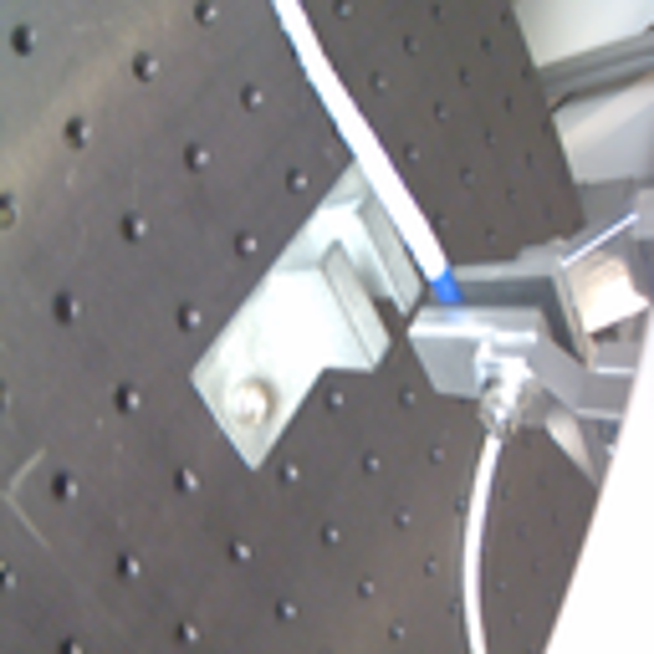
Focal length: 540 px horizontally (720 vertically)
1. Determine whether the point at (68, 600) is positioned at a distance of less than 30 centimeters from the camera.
yes
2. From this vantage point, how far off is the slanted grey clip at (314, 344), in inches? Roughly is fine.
I'd estimate 7 inches.
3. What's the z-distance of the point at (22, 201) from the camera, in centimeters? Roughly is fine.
The point at (22, 201) sits about 12 centimeters away.
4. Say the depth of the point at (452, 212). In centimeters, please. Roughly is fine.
Roughly 22 centimeters.
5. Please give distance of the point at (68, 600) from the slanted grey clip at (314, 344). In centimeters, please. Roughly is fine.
The distance is about 9 centimeters.
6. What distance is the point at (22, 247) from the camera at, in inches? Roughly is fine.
About 5 inches from the camera.
